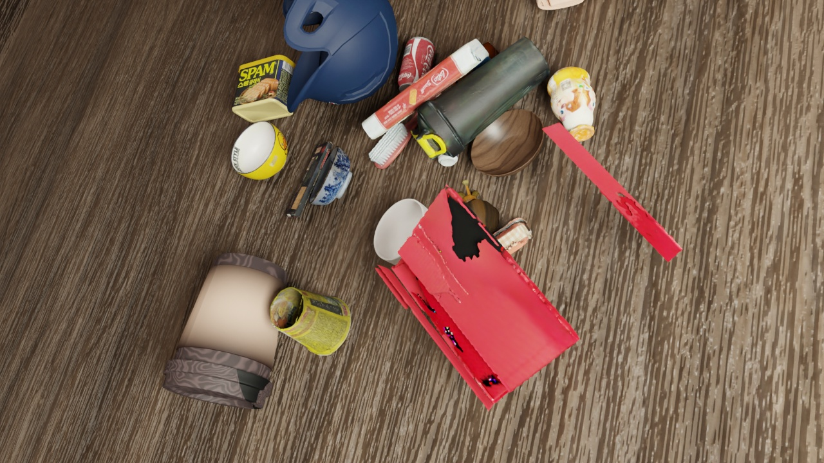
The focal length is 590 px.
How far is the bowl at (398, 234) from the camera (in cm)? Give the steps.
Edges: (413, 198), (380, 258)
Actual size ~ 10.8 cm
Apparent size = sqrt((413 - 380)**2 + (258 - 198)**2) = 68 px
Depth = focal length * actual size / apparent size = 590 * 10.8 / 68 = 93.7 cm
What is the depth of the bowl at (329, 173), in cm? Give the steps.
Edges: (343, 151), (313, 205)
Actual size ~ 11.0 cm
Apparent size = sqrt((343 - 313)**2 + (205 - 151)**2) = 62 px
Depth = focal length * actual size / apparent size = 590 * 11.0 / 62 = 104.7 cm
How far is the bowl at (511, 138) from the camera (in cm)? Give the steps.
Edges: (472, 142), (542, 142)
Actual size ~ 10.7 cm
Apparent size = 542 - 472 = 70 px
Depth = focal length * actual size / apparent size = 590 * 10.7 / 70 = 90.2 cm
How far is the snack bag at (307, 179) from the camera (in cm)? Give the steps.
Edges: (327, 141), (291, 217)
Actual size ~ 15.5 cm
Apparent size = sqrt((327 - 291)**2 + (217 - 141)**2) = 84 px
Depth = focal length * actual size / apparent size = 590 * 15.5 / 84 = 108.9 cm
